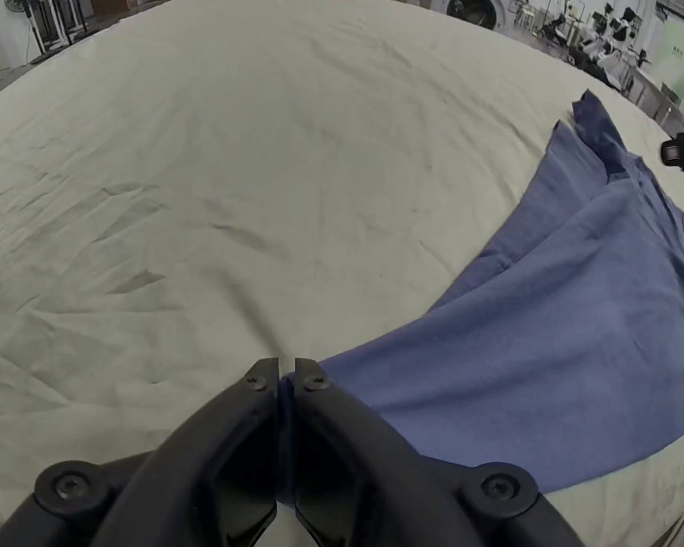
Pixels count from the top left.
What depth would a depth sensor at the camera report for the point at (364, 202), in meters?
0.177 m
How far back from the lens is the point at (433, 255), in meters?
0.168 m
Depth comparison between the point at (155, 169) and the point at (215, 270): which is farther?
the point at (155, 169)
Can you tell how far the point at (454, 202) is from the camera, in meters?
0.194 m
